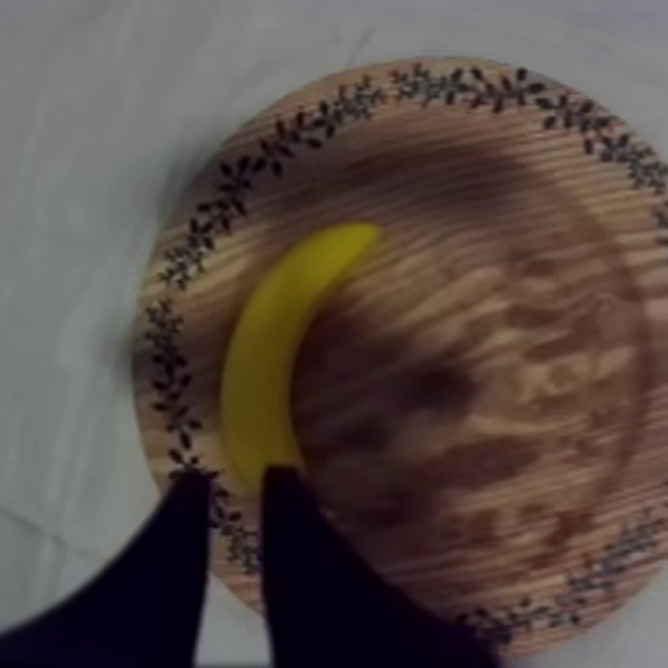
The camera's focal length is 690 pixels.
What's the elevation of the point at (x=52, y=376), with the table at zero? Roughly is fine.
Relative to the table, the height of the point at (x=52, y=376) is 0 inches.

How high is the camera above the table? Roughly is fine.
The lens's height over the table is 13 inches.

